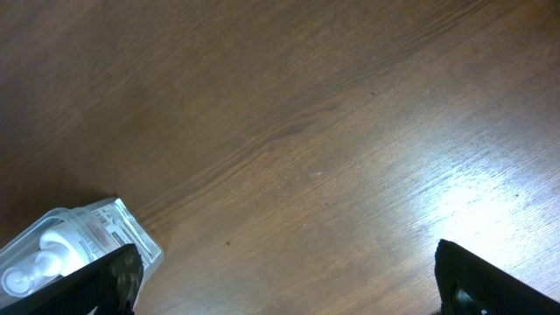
tip-to-white cap offset: 0.234 m to the left, 0.143 m down, 0.130 m forward
